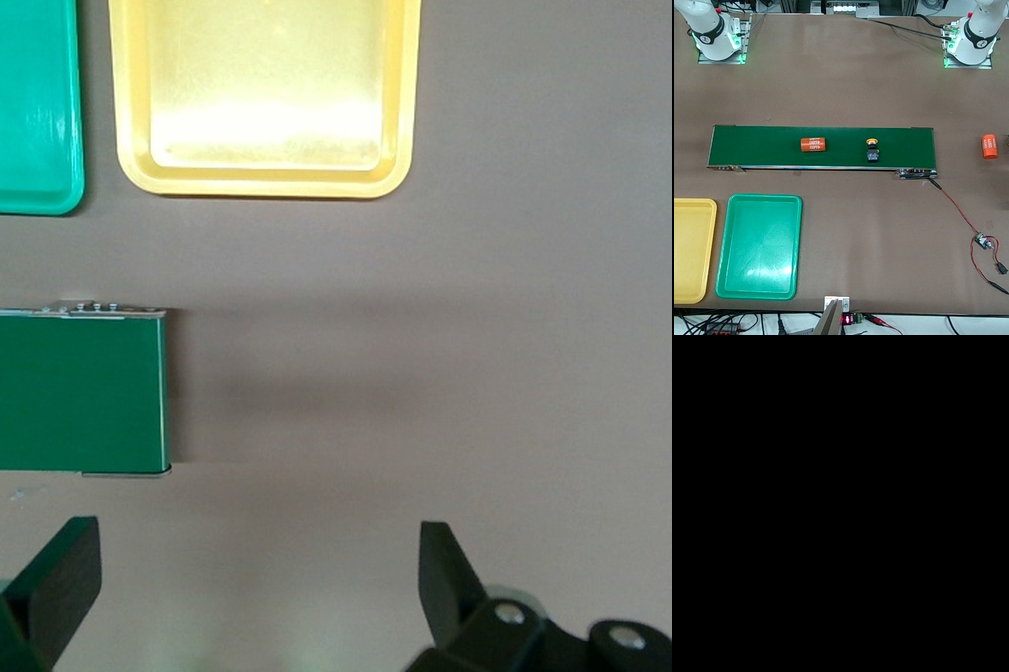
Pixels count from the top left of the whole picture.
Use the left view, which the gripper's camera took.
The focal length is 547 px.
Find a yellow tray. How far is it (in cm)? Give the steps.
Position in the image: (269, 94)
Endpoints: (114, 98), (415, 98)
Span in the image = 415 - 114 = 301 px
Actual span ≈ 26.7 cm
Distance from the camera = focal length * actual span / span in the image = 547 * 26.7 / 301 = 48.5 cm
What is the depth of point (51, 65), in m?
0.49
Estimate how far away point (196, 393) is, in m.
0.57
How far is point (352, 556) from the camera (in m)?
0.62
